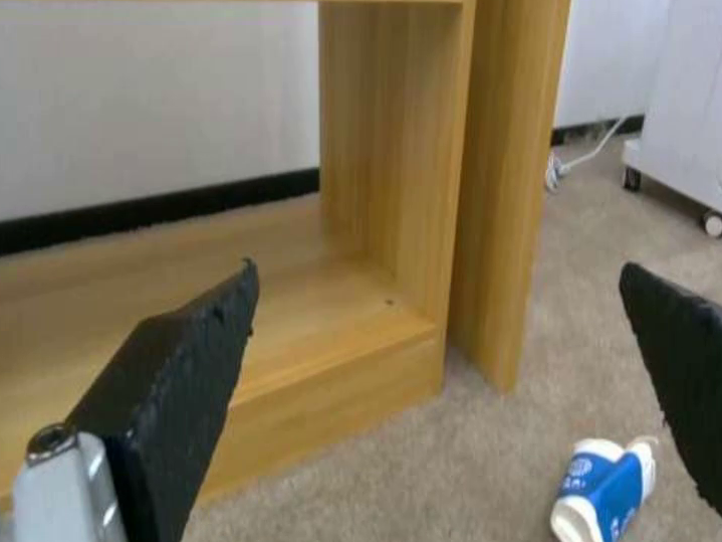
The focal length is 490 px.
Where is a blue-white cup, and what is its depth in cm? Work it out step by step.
Position in the image: (605, 501)
Opposite edges: (561, 482), (637, 512)
Span in pixels = √((637 − 561)² + (512 − 482)²) = 82 px
True span ≈ 8.7 cm
Distance = focal length × true span / span in pixels = 490 × 8.7 / 82 = 52.0 cm
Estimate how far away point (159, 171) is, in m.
1.009
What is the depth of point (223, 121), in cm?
104.3
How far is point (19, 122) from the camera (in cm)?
85.9
